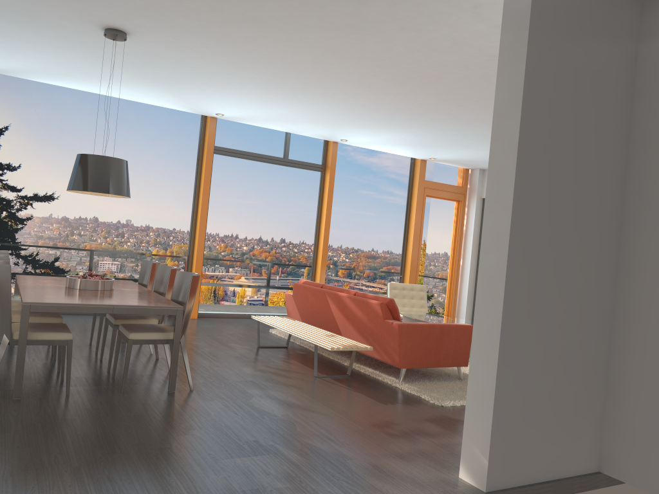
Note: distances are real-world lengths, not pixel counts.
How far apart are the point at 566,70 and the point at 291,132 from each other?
6.44 m

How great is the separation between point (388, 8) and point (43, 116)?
5.66 m

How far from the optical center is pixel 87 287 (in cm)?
522

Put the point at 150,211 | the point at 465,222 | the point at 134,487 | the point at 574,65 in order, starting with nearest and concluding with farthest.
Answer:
the point at 134,487
the point at 574,65
the point at 150,211
the point at 465,222

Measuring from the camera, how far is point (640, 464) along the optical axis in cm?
356

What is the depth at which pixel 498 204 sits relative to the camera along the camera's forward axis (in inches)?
133

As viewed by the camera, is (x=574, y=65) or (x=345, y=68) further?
(x=345, y=68)

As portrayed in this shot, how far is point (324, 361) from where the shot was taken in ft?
21.4

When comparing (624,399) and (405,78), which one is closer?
(624,399)

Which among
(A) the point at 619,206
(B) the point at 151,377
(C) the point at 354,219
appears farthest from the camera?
(C) the point at 354,219

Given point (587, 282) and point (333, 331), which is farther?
point (333, 331)

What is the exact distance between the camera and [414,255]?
10.9 m

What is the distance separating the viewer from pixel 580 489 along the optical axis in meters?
3.66

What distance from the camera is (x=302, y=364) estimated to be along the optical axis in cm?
627

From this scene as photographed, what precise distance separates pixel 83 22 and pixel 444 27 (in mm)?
3259

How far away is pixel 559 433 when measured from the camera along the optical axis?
3.58 metres

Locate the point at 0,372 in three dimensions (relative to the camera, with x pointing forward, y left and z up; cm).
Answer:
(479, 276, -110)

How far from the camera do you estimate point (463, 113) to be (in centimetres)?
718

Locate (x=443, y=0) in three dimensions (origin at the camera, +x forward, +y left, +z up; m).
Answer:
(4.07, -0.81, 1.73)

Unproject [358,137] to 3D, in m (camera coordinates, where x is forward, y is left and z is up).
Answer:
(9.36, -0.47, 1.72)

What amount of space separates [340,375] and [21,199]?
16.8 feet

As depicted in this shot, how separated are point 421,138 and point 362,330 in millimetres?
3972

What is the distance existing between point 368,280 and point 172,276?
5.70m
